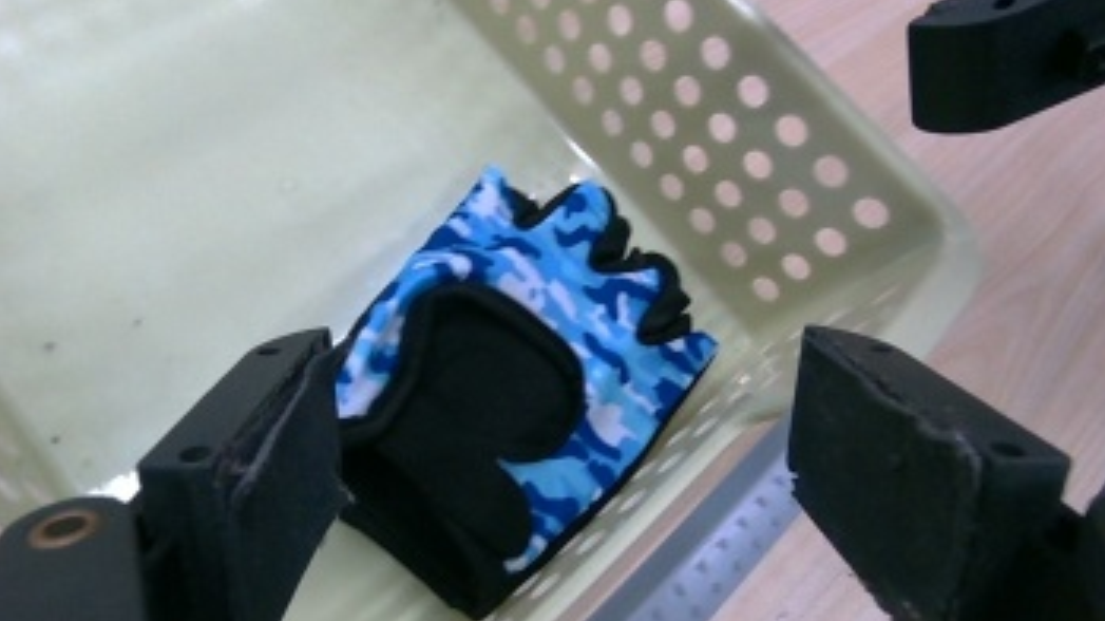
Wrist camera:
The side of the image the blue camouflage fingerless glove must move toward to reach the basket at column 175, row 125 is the left.
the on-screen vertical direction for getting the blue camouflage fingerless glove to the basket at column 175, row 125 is up
